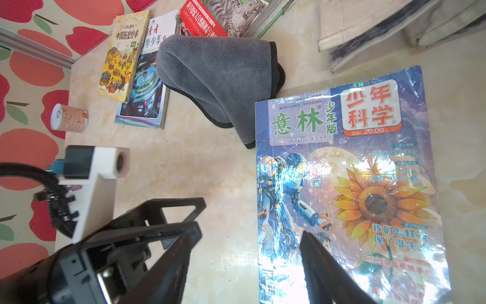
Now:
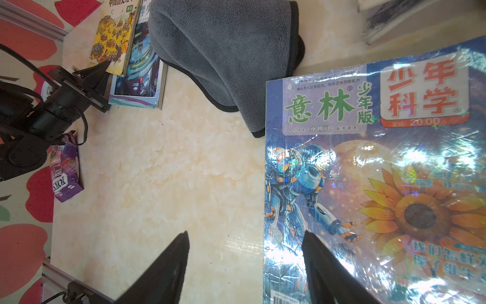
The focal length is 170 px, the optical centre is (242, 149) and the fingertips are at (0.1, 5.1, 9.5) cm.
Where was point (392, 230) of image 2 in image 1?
[357, 217]
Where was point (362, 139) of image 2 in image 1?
[330, 146]
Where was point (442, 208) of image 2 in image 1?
[390, 196]
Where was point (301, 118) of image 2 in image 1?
[283, 131]
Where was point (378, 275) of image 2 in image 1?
[349, 255]
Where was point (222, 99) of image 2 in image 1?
[219, 117]
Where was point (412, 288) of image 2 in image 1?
[375, 262]
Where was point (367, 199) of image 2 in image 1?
[337, 193]
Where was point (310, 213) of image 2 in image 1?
[294, 209]
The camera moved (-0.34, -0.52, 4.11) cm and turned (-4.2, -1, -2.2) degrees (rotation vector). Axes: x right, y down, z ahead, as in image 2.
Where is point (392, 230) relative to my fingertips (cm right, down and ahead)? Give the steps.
Same point in image 1: (357, 217)
Lens distortion: small
With the camera's turn undone = (357, 217) rotated by (4.2, 1, 2.2) degrees = (356, 208)
Disparity in x = 356 − 392 = -36 px
Pixels from centre = 356 − 242 = 114 px
Depth = (focal length × move right − pixels from centre × move ahead) / disparity = (170 × (-0.34) − 114 × 4.11) / (-36) = (-57.8 − 468.54) / (-36) = -526.34 / (-36) = 14.6 cm
Right of the camera ≈ 12.9 cm
Down from the camera ≈ 6.5 cm
From the fingertips = (right, down, depth) − fingertips = (12.9, 6.5, 14.6) − (0.1, 5.1, 9.5) = (12.8, 1.4, 5.1) cm
Between the fingers? no
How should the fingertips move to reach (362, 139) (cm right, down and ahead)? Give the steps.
Same point in image 1: (330, 146)
Lens distortion: small
With the camera's turn undone = (330, 146) rotated by (4.2, 1, 2.2) degrees = (334, 137)
Disparity in x = 334 − 362 = -28 px
Pixels from centre = 334 − 242 = 92 px
Depth = (focal length × move right − pixels from centre × move ahead) / disparity = (170 × (-0.34) − 92 × 4.11) / (-28) = (-57.8 − 378.12) / (-28) = -435.92 / (-28) = 15.6 cm
Right of the camera = (x − centre x) × depth / focal length = (362 − 242) × 15.6 / 170 = 11.0 cm
Down from the camera = (y − centre y) × depth / focal length = (139 − 149) × 15.6 / 170 = -0.9 cm
From the fingertips = (right, down, depth) − fingertips = (11.0, -0.9, 15.6) − (0.1, 5.1, 9.5) = (10.9, -6.0, 6.1) cm
Between the fingers? no
